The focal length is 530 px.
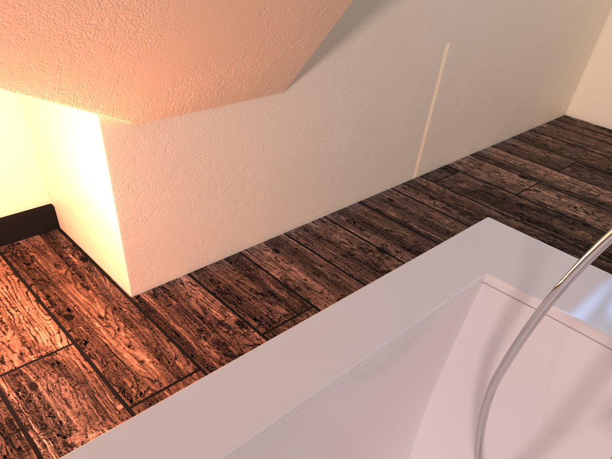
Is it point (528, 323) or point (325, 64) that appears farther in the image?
point (325, 64)

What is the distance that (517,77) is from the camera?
105 inches

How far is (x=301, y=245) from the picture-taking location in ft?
6.40

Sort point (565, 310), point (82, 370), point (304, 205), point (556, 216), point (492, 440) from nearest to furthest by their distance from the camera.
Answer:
point (565, 310) < point (492, 440) < point (82, 370) < point (304, 205) < point (556, 216)

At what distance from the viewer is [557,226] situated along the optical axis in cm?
220

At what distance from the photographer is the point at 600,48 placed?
3.11 m

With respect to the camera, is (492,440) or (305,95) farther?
(305,95)

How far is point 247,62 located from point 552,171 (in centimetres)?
191

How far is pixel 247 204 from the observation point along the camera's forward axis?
1779 millimetres

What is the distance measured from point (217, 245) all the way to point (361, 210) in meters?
0.69

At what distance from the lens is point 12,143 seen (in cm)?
169

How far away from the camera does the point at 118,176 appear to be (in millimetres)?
1382

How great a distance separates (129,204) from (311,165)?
2.30 ft

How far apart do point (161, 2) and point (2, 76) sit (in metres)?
0.31

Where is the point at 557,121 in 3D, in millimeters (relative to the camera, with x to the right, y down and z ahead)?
(1561, -805, 3289)

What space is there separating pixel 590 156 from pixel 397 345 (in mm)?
2708

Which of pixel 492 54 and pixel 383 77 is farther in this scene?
pixel 492 54

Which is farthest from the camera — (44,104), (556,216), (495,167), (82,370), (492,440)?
(495,167)

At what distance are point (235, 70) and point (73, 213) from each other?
0.78 meters

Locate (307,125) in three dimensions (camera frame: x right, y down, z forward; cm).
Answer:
(1, -42, 178)

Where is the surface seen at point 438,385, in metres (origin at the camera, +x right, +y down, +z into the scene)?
(0.21, 0.21, 0.84)

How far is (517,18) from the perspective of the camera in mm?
2363

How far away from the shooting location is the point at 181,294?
168cm
